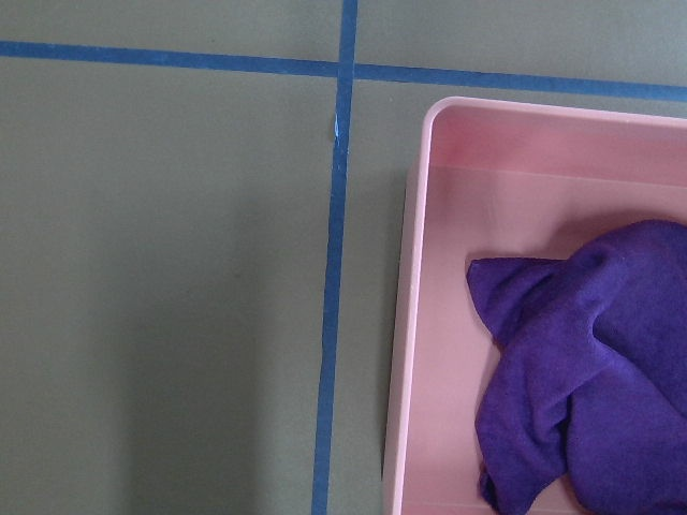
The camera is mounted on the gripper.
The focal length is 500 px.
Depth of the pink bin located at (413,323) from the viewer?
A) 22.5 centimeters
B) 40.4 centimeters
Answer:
A
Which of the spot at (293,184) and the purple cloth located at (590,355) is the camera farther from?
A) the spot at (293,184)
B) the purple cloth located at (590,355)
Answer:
A
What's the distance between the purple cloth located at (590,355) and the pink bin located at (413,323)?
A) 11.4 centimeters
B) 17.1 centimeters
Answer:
A
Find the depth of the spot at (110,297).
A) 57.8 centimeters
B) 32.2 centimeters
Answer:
B
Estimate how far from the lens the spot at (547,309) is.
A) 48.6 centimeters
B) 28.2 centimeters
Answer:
B
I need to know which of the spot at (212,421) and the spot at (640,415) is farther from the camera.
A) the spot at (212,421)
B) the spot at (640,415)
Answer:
A
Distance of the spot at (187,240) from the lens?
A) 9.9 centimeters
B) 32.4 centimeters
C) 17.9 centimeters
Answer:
B
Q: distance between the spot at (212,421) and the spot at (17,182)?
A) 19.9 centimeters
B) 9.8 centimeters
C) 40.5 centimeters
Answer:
A
